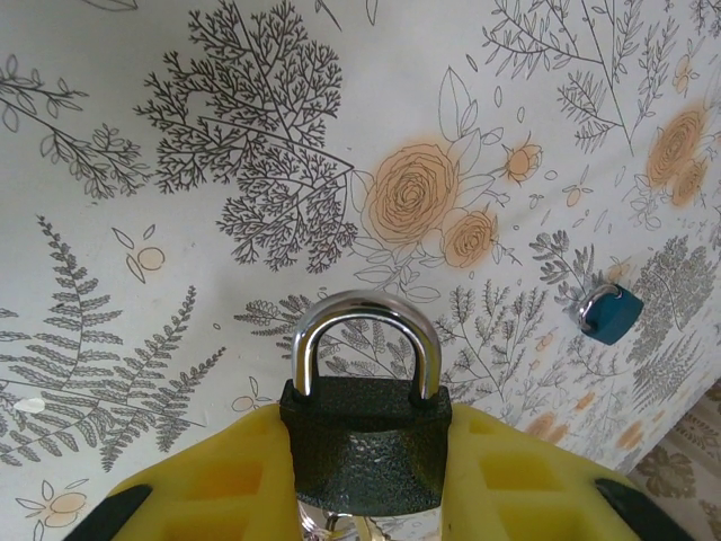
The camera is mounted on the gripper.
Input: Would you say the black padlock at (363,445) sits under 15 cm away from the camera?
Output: Yes
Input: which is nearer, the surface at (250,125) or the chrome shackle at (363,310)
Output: The chrome shackle at (363,310)
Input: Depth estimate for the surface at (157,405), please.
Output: Approximately 15.3 cm
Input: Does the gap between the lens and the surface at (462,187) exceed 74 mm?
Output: Yes
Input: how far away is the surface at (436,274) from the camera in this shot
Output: Approximately 19.1 cm
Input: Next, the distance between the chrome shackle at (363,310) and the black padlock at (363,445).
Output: Approximately 2.5 cm
